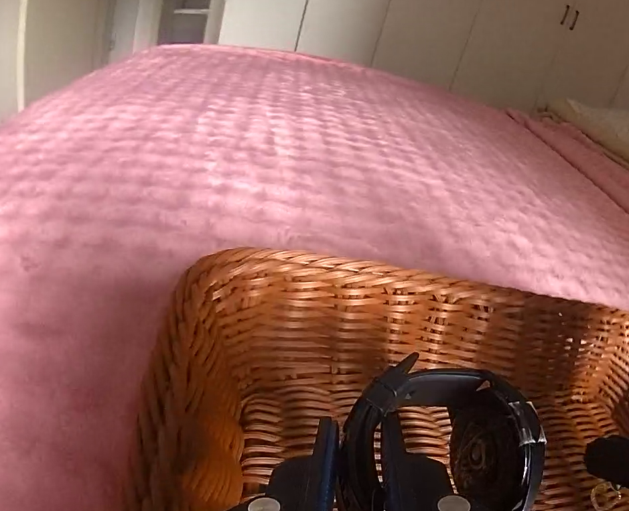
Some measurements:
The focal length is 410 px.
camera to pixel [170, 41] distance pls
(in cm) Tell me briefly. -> Roughly 347.7 cm from the viewpoint.
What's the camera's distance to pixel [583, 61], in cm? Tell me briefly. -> 167.0 cm from the camera.
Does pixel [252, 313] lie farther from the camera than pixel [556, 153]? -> Nope
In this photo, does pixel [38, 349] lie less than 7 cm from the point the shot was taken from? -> Nope
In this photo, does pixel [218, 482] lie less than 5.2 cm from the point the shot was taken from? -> Nope
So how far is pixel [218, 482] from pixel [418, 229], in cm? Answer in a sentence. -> That's roughly 27.7 cm.
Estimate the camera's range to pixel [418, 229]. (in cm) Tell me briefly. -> Looks like 34.9 cm.
